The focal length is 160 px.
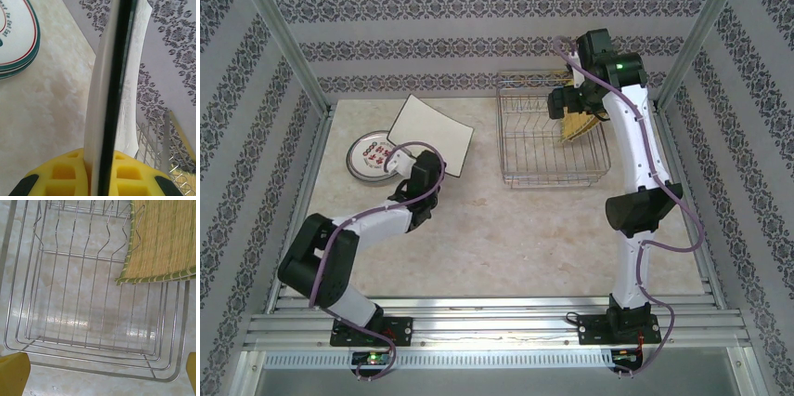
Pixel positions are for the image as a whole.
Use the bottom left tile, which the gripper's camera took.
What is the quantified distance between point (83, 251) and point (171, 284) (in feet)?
0.715

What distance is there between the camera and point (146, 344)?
1.172 feet

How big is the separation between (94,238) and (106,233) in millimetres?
31

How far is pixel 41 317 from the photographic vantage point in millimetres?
375

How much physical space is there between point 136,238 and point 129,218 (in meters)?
0.088

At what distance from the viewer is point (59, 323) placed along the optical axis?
1.216ft

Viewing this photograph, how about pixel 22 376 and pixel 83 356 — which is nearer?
pixel 22 376

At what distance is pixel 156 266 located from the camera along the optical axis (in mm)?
261

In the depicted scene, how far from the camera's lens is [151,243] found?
0.283 meters

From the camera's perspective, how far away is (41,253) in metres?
0.386

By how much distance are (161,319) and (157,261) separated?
0.511 ft

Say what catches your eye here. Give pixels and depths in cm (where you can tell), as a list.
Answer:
- yellow woven square plates (176, 241): 23.1 cm
- silver wire dish rack (79, 302)

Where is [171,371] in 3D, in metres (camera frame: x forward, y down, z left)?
(0.349, 0.167, -0.165)

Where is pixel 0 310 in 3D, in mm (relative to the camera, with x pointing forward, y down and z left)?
(380, 29, 224)

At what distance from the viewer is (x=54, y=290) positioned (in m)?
0.378

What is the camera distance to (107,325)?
14.38 inches

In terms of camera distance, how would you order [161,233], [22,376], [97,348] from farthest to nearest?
[97,348], [161,233], [22,376]

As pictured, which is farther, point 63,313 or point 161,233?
point 63,313
